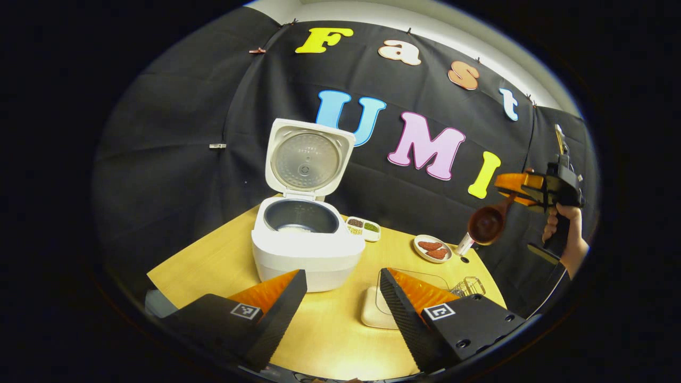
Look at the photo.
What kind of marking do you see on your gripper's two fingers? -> Each one has a small black and white square marker on it.
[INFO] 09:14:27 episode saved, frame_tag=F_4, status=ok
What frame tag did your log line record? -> The log line recorded the frame tag F_4.
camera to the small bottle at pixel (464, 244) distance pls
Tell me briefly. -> It's about 621 millimetres away.
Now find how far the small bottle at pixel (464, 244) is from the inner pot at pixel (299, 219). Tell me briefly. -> Just about 745 millimetres.
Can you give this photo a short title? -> Open rice cooker on a table
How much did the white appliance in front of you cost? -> I can't tell its price from a photo.
